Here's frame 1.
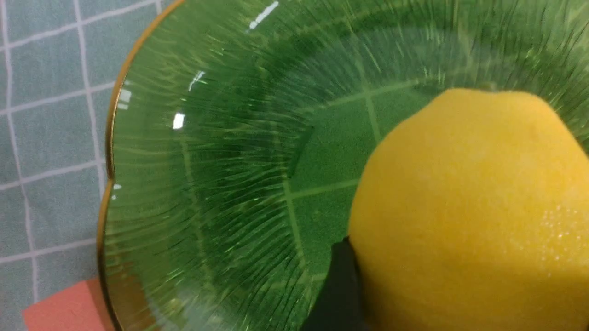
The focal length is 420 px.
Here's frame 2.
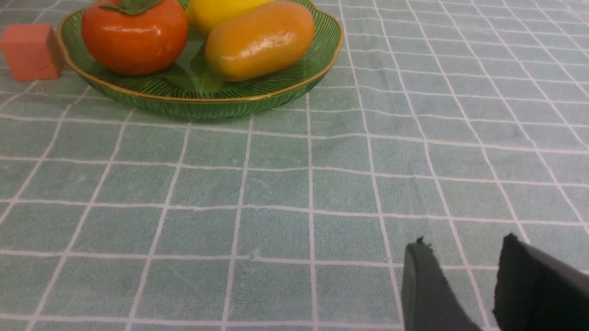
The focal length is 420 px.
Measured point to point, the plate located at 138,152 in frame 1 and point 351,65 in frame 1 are 0.105 m apart.
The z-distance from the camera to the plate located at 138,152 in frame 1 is 0.184 m.
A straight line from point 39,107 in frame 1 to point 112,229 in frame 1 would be 0.108 m long.
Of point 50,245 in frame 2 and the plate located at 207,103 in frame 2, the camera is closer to point 50,245 in frame 2.
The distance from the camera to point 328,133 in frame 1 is 0.200 m.
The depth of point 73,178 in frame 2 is 0.287 m.
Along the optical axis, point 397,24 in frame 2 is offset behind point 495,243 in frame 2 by 0.228 m.
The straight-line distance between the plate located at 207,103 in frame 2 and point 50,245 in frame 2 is 0.135 m.
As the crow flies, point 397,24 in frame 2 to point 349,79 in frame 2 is 0.148 m.
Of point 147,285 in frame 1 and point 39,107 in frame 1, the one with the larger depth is point 39,107 in frame 1.
